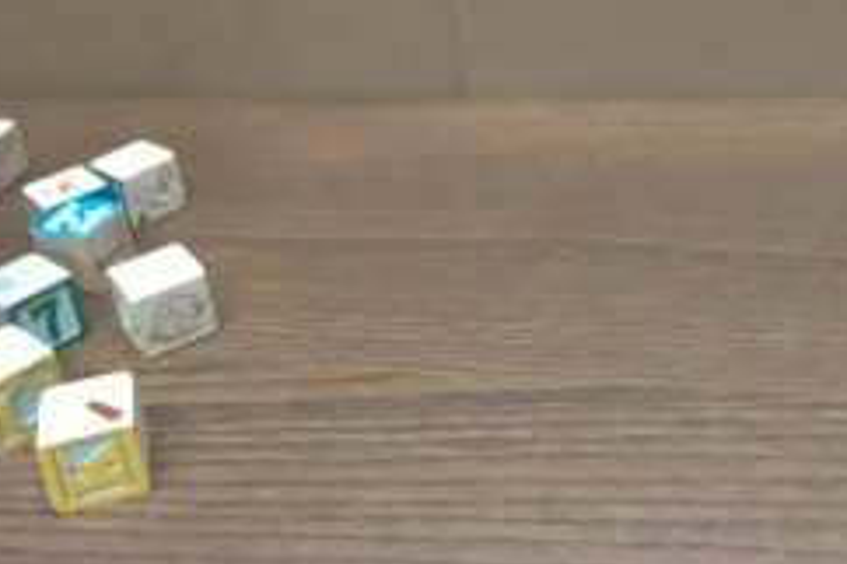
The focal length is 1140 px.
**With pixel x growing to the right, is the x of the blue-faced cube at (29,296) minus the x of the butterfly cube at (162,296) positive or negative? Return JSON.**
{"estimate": "negative"}

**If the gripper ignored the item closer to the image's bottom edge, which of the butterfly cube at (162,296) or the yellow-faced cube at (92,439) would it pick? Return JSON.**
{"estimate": "the butterfly cube"}

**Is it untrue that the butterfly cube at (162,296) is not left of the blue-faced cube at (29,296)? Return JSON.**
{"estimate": "no"}

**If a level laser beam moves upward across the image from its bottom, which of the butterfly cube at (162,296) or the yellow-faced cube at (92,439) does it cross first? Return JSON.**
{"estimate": "the yellow-faced cube"}

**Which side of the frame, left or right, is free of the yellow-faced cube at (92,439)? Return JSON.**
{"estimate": "right"}

